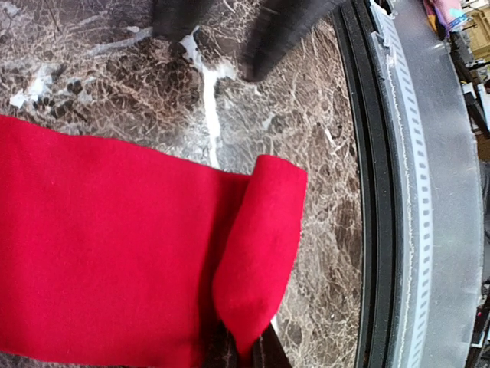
- Which horizontal and vertical shift centers the end effector on the bright red sock located at <133, 245>?
- 1.4 in to the left; 1.4 in up.
- What depth does the camera see the bright red sock located at <133, 245> at?
- 3.1 in.
